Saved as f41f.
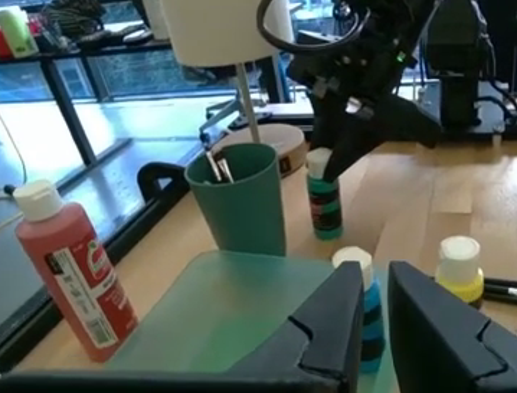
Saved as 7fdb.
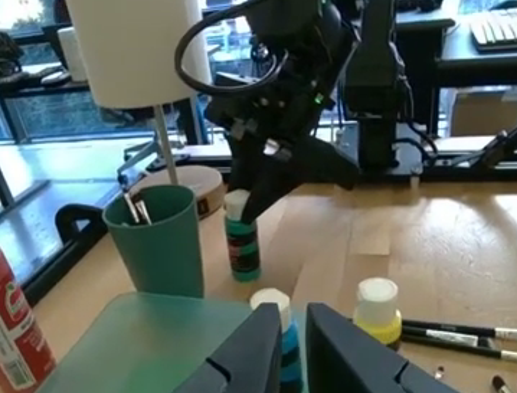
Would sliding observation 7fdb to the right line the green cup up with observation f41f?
yes
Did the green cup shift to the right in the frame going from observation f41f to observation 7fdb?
no
